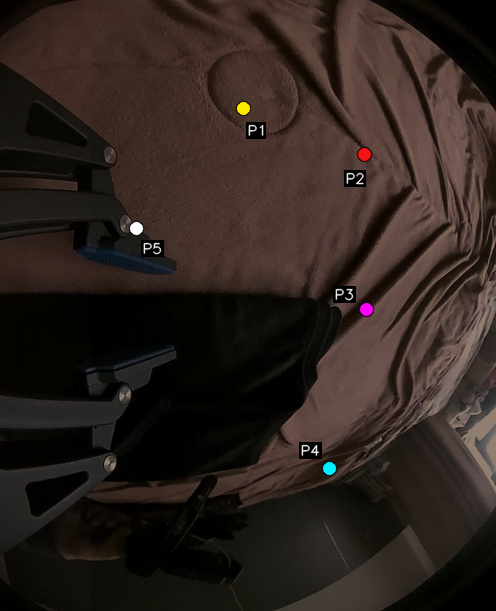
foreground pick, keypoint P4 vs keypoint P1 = keypoint P1
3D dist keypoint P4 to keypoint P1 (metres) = 0.63
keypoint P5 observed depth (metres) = 0.10
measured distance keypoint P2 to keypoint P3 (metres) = 0.13
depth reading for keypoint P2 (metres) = 0.11
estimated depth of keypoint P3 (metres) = 0.18
